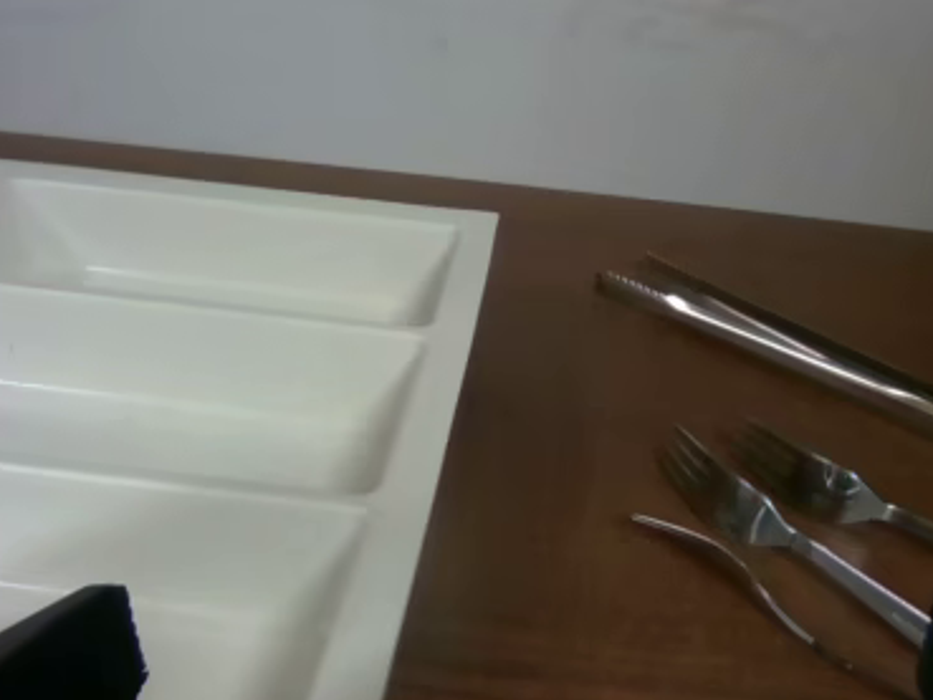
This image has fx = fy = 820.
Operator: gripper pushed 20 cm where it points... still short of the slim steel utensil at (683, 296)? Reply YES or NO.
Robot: YES
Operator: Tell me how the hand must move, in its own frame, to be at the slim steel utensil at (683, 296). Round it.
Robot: Right 9 cm; down 11 cm; forward 37 cm
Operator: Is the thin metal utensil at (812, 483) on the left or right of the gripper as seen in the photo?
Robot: Right
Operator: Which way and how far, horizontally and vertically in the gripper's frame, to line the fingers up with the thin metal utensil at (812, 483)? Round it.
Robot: Right 12 cm; down 13 cm
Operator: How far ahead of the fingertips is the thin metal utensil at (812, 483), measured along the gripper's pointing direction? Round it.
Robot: Around 22 cm
